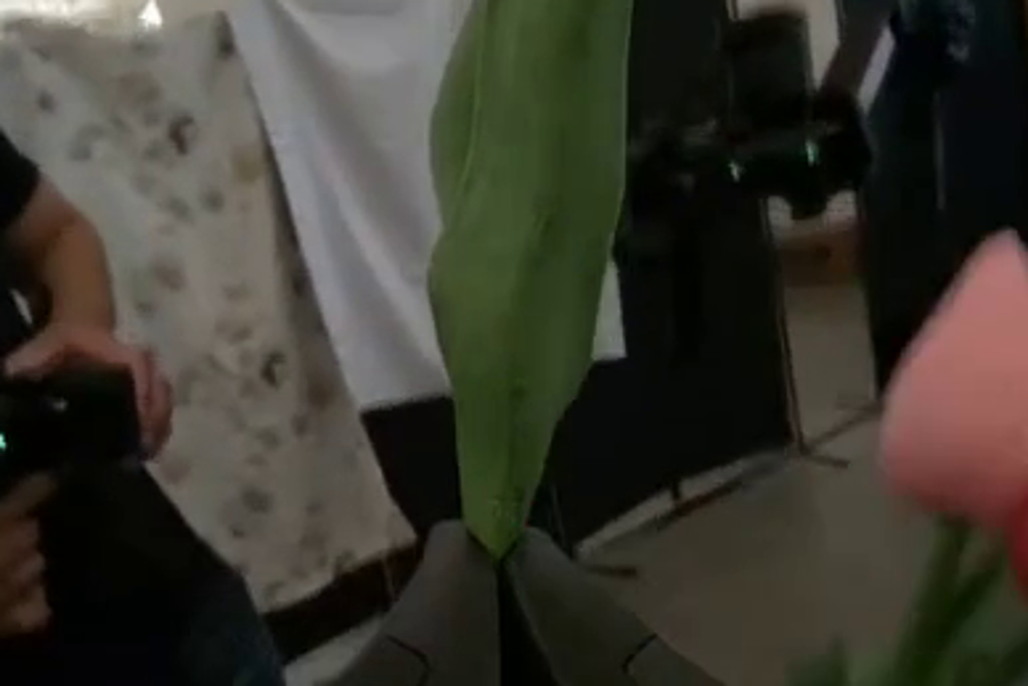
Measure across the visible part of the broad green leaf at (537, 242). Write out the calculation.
Physical size ≈ 2.1 cm
Endpoints: (441, 236), (610, 248)
Size in the image = √((610 − 441)² + (248 − 236)²) = 169 px
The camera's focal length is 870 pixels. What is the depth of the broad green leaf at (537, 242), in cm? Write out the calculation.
Depth = focal length × physical size ÷ size in the image = 870 × 2.1 ÷ 169 = 10.8 cm
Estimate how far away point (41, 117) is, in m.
1.91
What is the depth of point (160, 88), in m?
1.99
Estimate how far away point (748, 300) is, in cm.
290.8
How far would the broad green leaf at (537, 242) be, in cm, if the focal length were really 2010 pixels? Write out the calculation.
Depth = focal length × physical size ÷ size in the image = 2010 × 2.1 ÷ 169 = 25.0 cm
